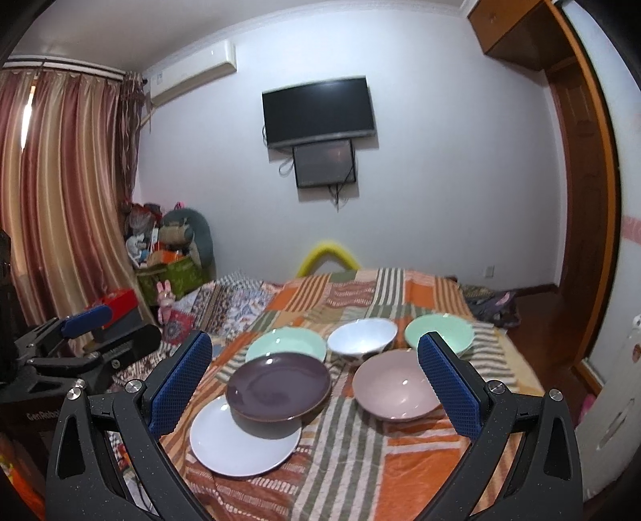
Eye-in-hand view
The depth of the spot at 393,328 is 0.48 m.
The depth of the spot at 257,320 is 0.87 m.
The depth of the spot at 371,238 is 1.72 m.
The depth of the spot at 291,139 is 1.52 m.
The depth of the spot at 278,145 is 1.55 m.
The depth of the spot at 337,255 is 1.78 m.
